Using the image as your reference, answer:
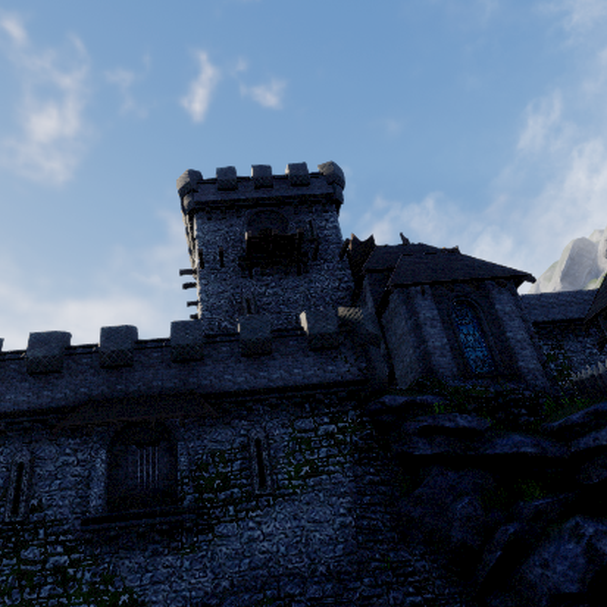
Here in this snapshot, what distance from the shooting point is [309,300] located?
96.1 ft

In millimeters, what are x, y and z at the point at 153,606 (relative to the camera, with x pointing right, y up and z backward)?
(-5240, -10552, -15414)

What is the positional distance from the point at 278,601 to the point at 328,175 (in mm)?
26850

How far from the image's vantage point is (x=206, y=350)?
799 inches

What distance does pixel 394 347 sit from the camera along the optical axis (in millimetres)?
24156

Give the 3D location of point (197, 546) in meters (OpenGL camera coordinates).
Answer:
(-3.93, -8.96, -16.57)

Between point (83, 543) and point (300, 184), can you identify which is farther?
point (300, 184)

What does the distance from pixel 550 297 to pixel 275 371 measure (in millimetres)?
28364

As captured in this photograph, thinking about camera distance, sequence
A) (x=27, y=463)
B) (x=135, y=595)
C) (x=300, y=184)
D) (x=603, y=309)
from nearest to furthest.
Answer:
(x=135, y=595)
(x=27, y=463)
(x=603, y=309)
(x=300, y=184)

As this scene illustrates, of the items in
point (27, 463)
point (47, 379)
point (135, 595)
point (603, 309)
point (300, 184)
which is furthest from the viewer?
point (300, 184)

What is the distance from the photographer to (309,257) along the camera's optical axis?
30.5 metres

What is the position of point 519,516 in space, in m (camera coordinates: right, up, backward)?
(7.33, -7.36, -16.45)

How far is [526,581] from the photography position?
50.2 ft

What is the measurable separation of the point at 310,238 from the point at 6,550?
23.3 meters

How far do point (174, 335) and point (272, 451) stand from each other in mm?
6460

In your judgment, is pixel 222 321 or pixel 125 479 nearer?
pixel 125 479

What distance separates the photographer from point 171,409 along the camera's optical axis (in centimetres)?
1812

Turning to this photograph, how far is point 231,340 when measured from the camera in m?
20.6

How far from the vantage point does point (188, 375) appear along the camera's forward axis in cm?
1958

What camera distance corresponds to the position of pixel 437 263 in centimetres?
2541

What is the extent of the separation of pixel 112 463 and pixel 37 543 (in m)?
3.68

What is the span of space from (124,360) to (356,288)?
1444 cm
